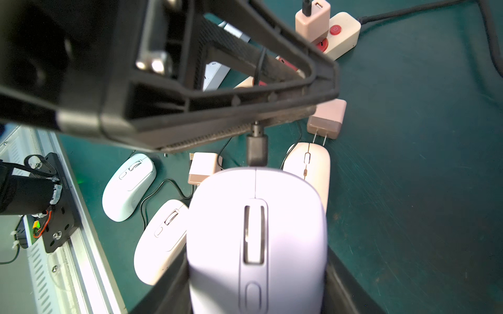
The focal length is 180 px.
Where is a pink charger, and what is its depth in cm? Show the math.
Pixel: (313, 13)
Opposite edges: (295, 20), (329, 22)
Span in the image = √((329 - 295)² + (22 - 20)²) = 34 px
Physical span ≈ 4.6 cm
Depth = focal length · physical span / span in the image = 180 · 4.6 / 34 = 24.4 cm
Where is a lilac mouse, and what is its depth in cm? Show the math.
Pixel: (256, 239)
Opposite edges: (186, 240), (327, 240)
Span in the image = 327 - 186 = 141 px
Physical span ≈ 5.7 cm
Depth = focal length · physical span / span in the image = 180 · 5.7 / 141 = 7.3 cm
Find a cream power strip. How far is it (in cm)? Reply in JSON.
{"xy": [346, 24], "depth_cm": 25.6}
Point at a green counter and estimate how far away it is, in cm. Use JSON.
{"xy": [408, 163], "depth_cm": 21.3}
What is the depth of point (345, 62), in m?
0.274
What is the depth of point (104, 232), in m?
0.302
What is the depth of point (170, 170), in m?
0.303
